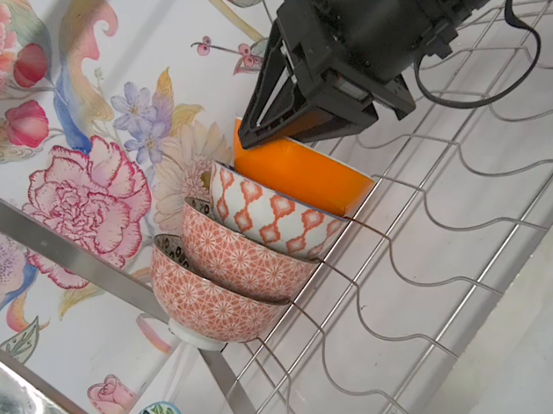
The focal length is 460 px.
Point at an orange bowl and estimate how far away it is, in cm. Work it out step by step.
Pixel: (301, 182)
Edges: (234, 143), (363, 200)
Span in pixels = sqrt((363 - 234)^2 + (200 - 143)^2) = 141 px
True span: about 9.7 cm
Depth = focal length * true span / span in pixels = 460 * 9.7 / 141 = 31.6 cm
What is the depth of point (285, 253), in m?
0.326
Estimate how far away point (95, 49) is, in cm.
46.5
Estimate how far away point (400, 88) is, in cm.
27.8
